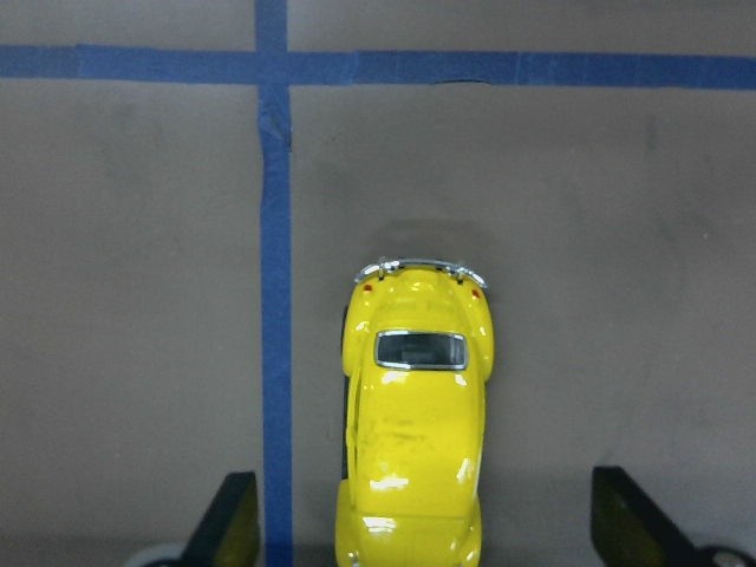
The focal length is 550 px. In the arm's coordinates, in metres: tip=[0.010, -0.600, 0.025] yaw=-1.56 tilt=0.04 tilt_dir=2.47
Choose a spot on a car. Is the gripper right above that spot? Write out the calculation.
Car: at (418, 327)
Spot straight below the gripper: (421, 481)
Gap right in the picture ~ -0.001 m
Gap up in the picture ~ 0.045 m
Picture right, in the arm's axes = (cos(yaw), sin(yaw)) = (cos(-1.56), sin(-1.56)) = (0.011, -1.000)
Picture up, in the arm's axes = (-sin(yaw), cos(yaw)) = (1.000, 0.011)
Move = gap right * picture right + gap up * picture up = -0.001 * (0.011, -1.000) + 0.045 * (1.000, 0.011) = (0.045, 0.001) m
New position = tip + move = (0.010, -0.600) + (0.045, 0.001) = (0.055, -0.599) m
Distance to move = sqrt(0.045**2 + 0.001**2) = 0.045 m
Lined up (within 0.02 m)? 0.045 >= 0.02, so no
